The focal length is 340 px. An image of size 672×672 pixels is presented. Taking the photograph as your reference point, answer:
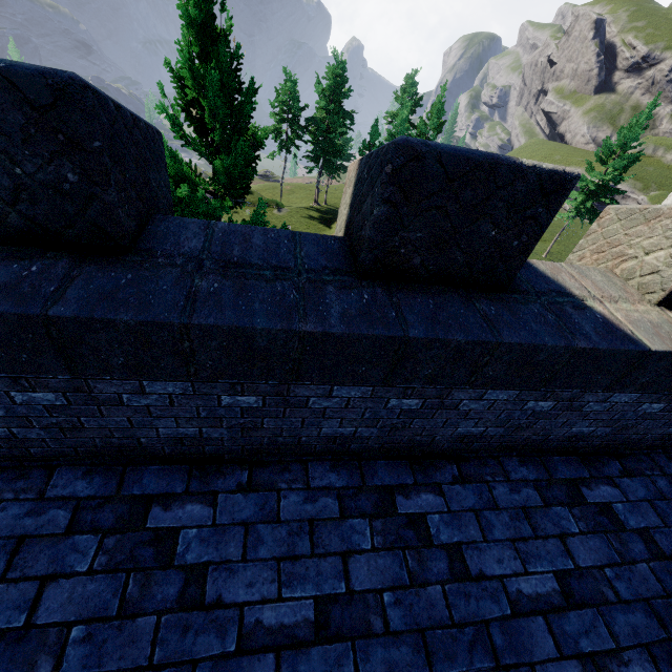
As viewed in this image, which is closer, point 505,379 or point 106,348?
point 106,348

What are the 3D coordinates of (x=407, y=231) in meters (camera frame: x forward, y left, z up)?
(2.40, -0.51, 0.75)

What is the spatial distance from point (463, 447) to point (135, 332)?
10.5ft

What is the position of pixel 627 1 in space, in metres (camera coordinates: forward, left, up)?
(70.81, -61.41, 70.48)

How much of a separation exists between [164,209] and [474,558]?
410cm

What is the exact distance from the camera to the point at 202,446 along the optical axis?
2.94 m

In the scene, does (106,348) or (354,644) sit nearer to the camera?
(106,348)

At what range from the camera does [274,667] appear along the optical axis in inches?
87.0

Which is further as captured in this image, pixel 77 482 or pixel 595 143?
pixel 595 143

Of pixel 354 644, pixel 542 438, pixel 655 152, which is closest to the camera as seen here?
pixel 354 644

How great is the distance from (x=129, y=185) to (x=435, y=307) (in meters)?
2.29

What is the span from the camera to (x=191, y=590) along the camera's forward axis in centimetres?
242

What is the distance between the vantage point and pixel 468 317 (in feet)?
8.25

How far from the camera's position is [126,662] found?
210 cm

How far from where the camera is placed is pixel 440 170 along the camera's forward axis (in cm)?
213

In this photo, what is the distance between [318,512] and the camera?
292cm

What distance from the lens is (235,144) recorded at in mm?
6895

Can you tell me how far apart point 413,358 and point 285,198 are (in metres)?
43.2

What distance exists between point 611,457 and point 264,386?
4.25 metres

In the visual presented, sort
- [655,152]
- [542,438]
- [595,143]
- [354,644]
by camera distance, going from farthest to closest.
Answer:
[595,143]
[655,152]
[542,438]
[354,644]

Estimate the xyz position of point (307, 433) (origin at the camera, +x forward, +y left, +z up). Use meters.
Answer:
(2.97, 0.26, -0.86)

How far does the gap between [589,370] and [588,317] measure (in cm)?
45

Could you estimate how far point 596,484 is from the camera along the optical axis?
12.1 feet
